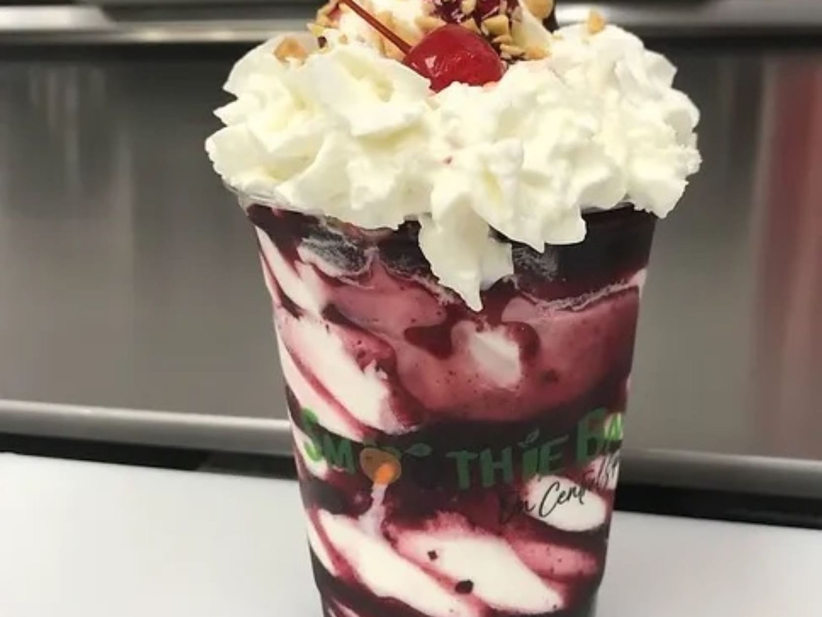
What distance is the red cherry at (454, 57) from the camera at? No need to be exact.
Answer:
18in
Could you work out the distance between the white ice cream swirl at (461, 145) and the red cherry at (454, 57)? No need to be exact.
Answer:
1in
Less than 10in between the lens and the white ice cream swirl at (461, 145)? True or false?
Answer:
false
What's the depth of pixel (465, 127) in this frame? No need to be exact.
Answer:
17in
What's the spatial distance between pixel (509, 497) and pixel (514, 112)? No need to be exact.
Answer:
4in
